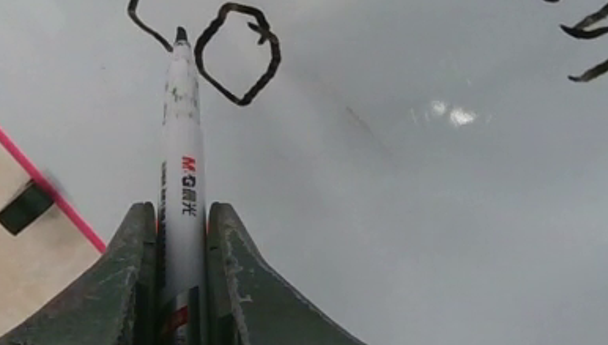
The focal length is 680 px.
### Range to pixel (55, 120)? A rough figure will do. Reply in plain English.
Somewhere near 10 inches.

### Range to pixel (296, 169)? A rough figure will do. Reply in plain English.
Somewhere near 9 inches.

### Range to pixel (411, 309)? A rough figure will do. Reply in plain English.
Somewhere near 9 inches.

### Range to pixel (298, 243)? A rough figure will do. Reply in plain English.
Somewhere near 10 inches.

### Range to pixel (303, 263)? A rough figure will do. Reply in plain English.
Somewhere near 10 inches.

